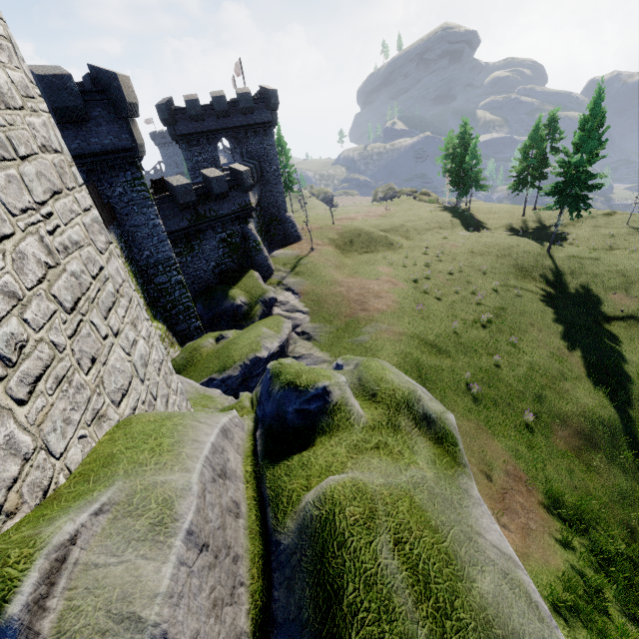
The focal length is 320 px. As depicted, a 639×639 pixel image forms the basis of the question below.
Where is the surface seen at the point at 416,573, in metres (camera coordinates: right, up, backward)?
(0.83, -2.18, -2.74)

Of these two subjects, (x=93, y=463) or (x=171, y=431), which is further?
(x=171, y=431)

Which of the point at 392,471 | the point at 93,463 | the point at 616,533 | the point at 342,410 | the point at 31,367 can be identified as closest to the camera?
the point at 31,367

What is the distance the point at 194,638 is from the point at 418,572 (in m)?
1.83

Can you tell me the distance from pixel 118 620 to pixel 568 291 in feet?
125

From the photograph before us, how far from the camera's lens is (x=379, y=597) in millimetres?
2455

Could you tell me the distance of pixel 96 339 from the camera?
12.9ft

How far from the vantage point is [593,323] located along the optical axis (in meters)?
26.6

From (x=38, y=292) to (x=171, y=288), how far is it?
19580 mm

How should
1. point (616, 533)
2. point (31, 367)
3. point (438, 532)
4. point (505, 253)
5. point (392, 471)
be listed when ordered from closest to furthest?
1. point (31, 367)
2. point (438, 532)
3. point (392, 471)
4. point (616, 533)
5. point (505, 253)

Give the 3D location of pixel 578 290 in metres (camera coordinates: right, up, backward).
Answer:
(24.52, 2.79, -30.23)

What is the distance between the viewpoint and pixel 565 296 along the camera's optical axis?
2978cm

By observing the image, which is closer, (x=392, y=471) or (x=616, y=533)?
(x=392, y=471)

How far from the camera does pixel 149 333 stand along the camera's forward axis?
5852 mm

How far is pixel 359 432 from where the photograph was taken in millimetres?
4422

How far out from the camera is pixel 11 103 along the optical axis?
352 centimetres

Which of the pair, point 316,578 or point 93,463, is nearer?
point 316,578

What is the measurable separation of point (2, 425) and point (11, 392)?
0.89ft

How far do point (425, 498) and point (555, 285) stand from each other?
35.7m

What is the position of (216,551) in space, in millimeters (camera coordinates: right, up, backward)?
(-965, -2167, -2982)

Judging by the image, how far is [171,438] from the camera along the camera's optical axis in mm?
3602

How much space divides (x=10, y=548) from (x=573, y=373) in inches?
1119

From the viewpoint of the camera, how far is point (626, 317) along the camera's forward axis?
2712cm
